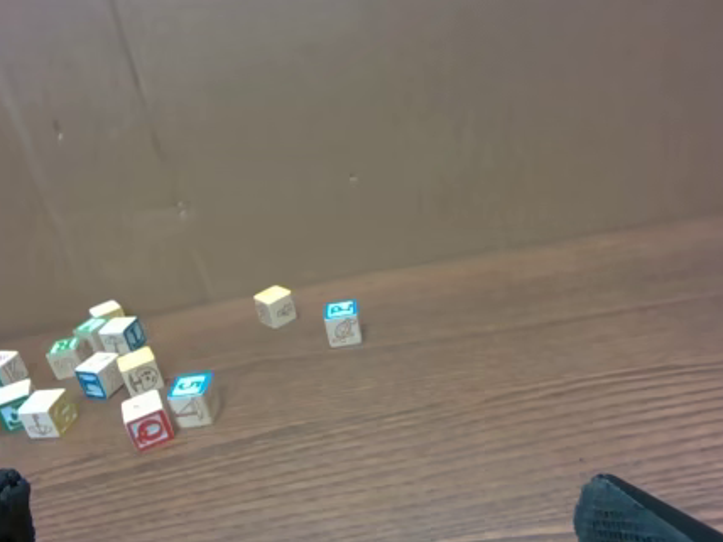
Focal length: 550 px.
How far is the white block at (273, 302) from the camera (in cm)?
55.0
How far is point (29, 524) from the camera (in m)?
0.10
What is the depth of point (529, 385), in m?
0.39
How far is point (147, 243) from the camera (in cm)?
61.9
